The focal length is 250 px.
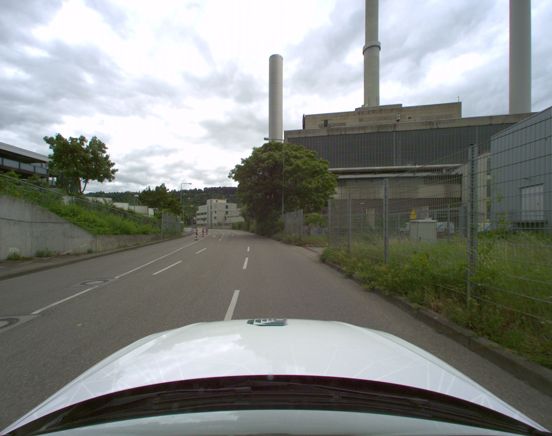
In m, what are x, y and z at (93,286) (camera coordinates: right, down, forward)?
(-5.11, 1.90, 6.57)

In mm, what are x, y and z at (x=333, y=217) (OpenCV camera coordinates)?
(2476, -15, 10738)

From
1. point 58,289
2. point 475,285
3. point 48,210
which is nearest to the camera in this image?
point 475,285

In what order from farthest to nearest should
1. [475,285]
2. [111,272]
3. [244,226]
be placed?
[244,226]
[111,272]
[475,285]

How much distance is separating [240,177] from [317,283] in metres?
28.0

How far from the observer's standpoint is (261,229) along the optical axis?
3663 cm

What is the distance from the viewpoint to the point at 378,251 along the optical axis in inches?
269

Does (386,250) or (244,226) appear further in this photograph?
(244,226)

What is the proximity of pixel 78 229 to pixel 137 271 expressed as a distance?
7.09m

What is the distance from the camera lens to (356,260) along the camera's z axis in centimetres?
747

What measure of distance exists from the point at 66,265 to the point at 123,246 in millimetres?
6864

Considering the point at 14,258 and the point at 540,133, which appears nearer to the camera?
the point at 540,133

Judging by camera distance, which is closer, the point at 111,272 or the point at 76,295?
the point at 76,295

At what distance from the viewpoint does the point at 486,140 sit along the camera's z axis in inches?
144

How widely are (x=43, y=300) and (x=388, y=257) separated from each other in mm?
8271

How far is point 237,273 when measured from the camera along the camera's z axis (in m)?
8.10

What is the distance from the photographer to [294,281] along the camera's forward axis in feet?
22.4

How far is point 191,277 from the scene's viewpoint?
24.7ft

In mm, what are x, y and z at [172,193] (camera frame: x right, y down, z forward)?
(-21832, -5105, 51126)

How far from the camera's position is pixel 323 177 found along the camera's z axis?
36739mm

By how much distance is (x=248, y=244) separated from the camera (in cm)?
2078

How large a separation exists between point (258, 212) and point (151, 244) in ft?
60.0

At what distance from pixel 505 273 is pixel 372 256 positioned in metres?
3.85
